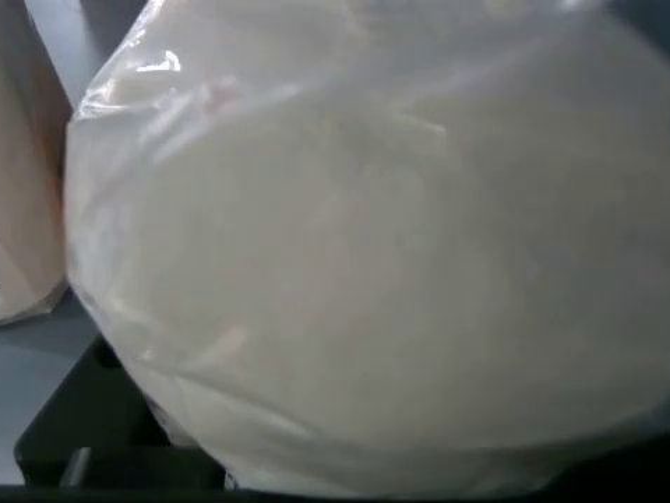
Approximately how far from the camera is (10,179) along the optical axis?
0.170 m

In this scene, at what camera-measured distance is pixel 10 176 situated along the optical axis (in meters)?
0.170

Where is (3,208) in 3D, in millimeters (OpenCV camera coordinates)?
(-129, -17, 169)

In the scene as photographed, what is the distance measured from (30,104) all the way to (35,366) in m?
0.113

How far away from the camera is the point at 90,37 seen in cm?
39.1

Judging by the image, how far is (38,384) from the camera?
185 millimetres

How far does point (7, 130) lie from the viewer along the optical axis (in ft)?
0.545

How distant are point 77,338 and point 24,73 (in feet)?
0.383

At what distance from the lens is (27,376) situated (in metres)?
0.186

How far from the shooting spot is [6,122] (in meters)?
0.165

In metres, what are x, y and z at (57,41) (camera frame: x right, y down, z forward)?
(-0.240, -0.182, 0.380)

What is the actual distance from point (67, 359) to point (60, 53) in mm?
298

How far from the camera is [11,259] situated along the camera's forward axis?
0.592 ft

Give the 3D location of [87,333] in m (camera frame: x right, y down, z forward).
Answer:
(-0.113, 0.037, 0.201)

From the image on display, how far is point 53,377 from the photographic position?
0.187 metres
